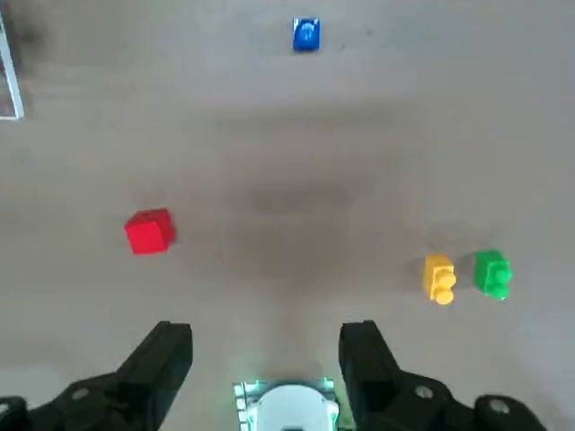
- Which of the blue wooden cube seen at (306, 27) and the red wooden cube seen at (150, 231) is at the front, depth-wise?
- The blue wooden cube
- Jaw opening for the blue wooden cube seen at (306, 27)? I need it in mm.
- ~30 millimeters
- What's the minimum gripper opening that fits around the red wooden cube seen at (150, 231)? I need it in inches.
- ~2.7 inches
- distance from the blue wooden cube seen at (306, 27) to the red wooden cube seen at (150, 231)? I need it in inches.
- ~13.0 inches
